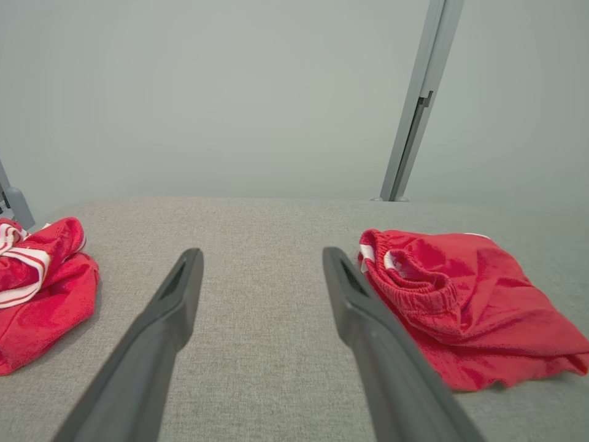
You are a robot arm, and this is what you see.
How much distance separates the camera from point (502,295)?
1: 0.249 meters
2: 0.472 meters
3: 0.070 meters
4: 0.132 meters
1
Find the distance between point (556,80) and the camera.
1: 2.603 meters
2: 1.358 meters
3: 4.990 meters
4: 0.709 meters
4
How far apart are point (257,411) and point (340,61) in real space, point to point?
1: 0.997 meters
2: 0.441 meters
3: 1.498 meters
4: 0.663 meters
4
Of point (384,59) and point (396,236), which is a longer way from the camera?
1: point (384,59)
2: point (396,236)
1
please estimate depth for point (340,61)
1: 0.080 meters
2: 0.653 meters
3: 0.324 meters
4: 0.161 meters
2
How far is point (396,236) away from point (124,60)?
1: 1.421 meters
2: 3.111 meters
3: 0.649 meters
3
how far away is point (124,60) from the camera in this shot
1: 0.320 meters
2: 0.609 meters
2
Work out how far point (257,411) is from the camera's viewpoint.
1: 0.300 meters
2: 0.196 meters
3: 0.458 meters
2
